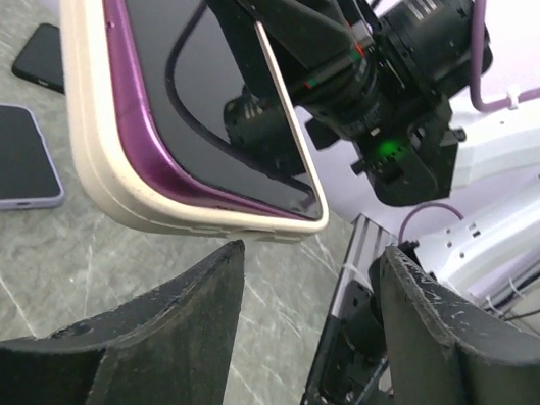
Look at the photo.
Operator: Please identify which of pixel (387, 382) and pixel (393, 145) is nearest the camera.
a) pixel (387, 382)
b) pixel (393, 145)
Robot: b) pixel (393, 145)
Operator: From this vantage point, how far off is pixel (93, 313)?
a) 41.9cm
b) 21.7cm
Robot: a) 41.9cm
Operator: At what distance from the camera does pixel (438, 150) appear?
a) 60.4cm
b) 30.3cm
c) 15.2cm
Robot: b) 30.3cm
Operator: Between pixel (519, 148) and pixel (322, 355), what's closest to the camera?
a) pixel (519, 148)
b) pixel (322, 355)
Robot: a) pixel (519, 148)
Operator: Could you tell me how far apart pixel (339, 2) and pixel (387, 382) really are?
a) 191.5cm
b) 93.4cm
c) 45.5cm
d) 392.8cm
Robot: c) 45.5cm
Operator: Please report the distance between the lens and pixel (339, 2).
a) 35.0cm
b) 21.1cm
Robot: b) 21.1cm
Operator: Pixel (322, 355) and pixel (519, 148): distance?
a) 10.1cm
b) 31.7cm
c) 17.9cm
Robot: b) 31.7cm
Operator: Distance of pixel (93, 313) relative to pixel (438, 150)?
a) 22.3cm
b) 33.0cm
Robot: b) 33.0cm
